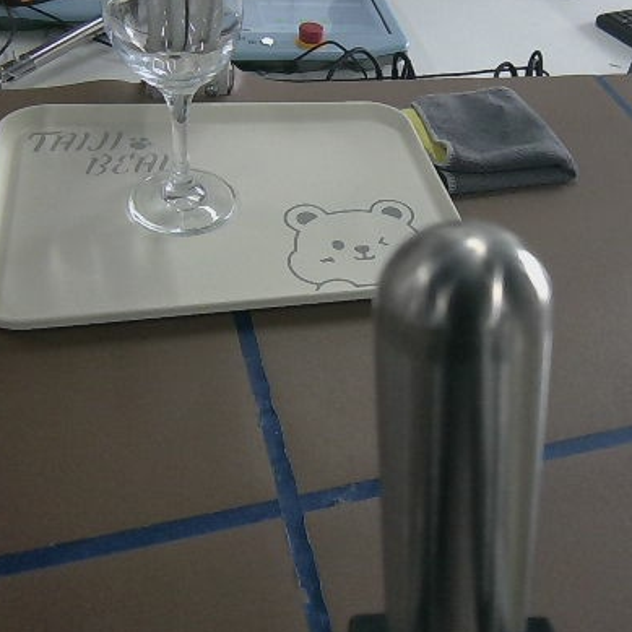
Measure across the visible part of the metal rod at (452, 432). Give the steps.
Real span ≈ 2.2 cm
Opposite edges: (379, 432), (541, 432)
Span in pixels = 541 - 379 = 162 px
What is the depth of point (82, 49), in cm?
84.3
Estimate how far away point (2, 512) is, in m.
0.338
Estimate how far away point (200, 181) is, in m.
0.530
